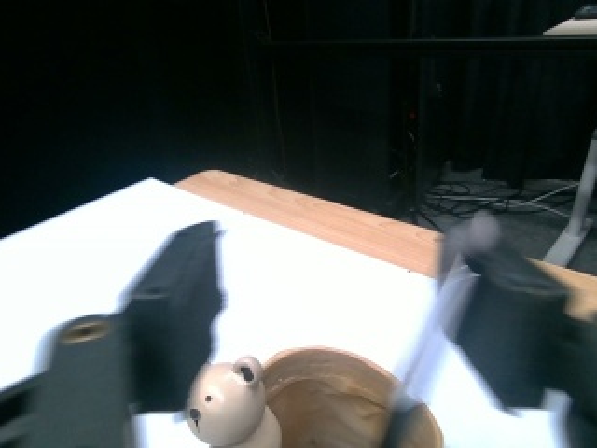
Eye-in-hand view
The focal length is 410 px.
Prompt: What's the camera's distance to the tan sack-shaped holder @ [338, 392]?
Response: Around 18 cm.

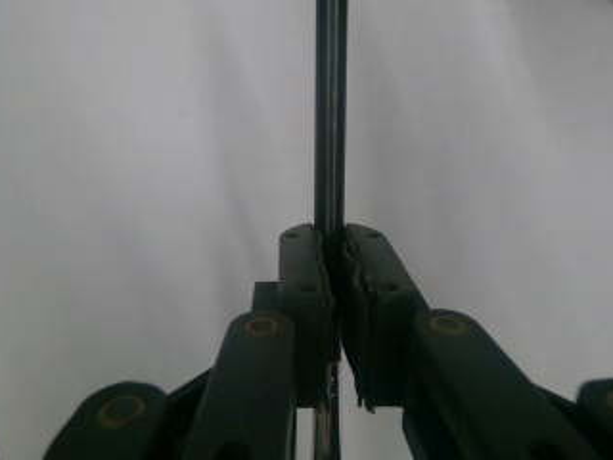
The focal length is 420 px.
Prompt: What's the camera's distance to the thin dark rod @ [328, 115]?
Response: Around 8 cm.

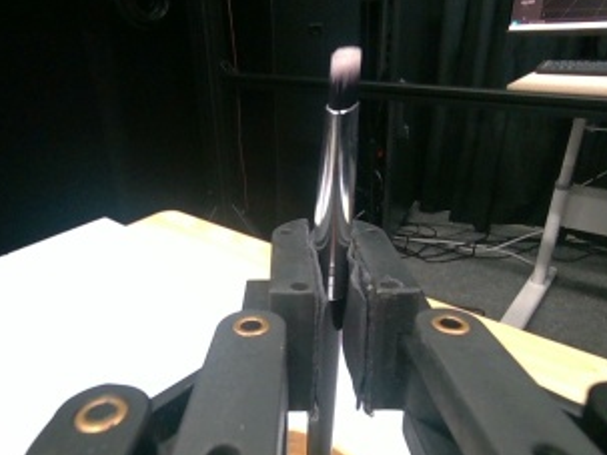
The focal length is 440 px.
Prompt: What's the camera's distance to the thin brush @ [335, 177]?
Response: Around 9 cm.

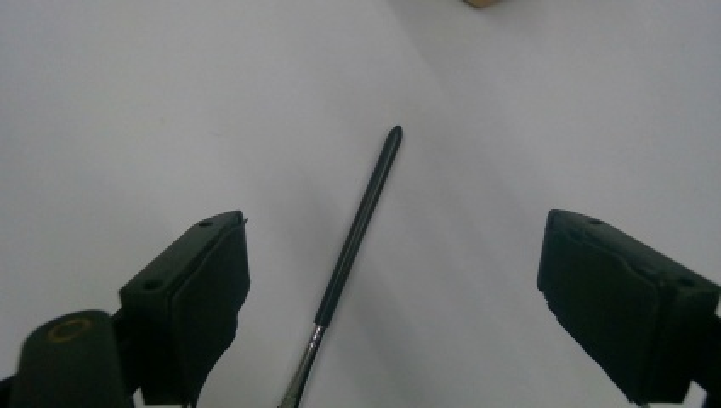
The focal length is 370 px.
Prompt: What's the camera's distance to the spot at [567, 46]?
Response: Around 21 cm.

